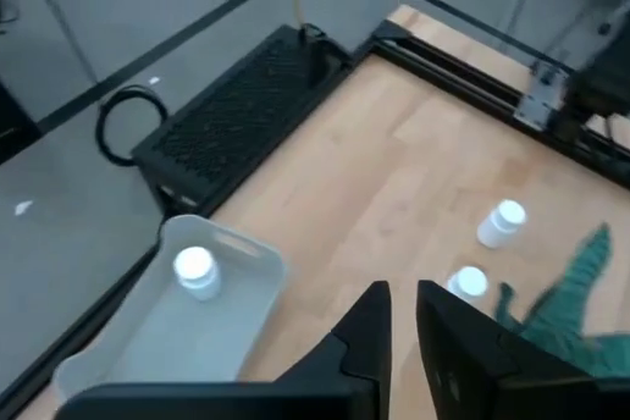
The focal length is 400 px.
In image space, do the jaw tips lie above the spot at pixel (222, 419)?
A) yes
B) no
A
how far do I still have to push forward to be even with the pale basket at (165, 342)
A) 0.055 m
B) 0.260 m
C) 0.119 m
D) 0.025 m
B
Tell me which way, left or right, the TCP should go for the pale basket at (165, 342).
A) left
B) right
A
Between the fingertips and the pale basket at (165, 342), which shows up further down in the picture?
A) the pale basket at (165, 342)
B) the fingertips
A
